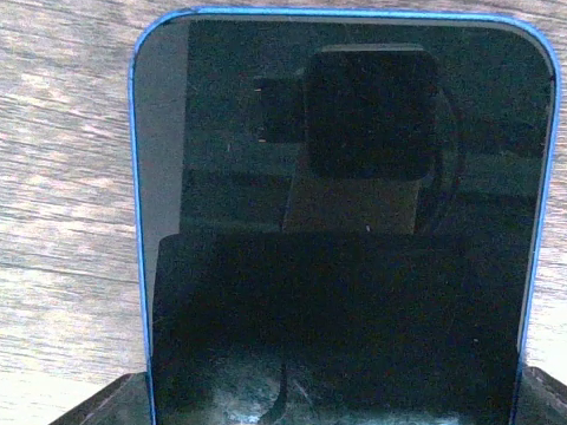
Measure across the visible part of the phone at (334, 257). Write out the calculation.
Actual size ≈ 6.9 cm
Endpoints: (139, 257), (535, 257)
Size in the image = 535 − 139 = 396 px
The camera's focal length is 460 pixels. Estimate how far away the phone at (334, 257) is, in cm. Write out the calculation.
Depth = focal length × actual size / size in the image = 460 × 6.9 / 396 = 8.0 cm
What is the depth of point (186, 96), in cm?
7.5
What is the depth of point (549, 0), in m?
0.078
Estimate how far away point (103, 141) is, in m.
0.088
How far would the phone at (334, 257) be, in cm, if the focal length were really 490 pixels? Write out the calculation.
Depth = focal length × actual size / size in the image = 490 × 6.9 / 396 = 8.5 cm
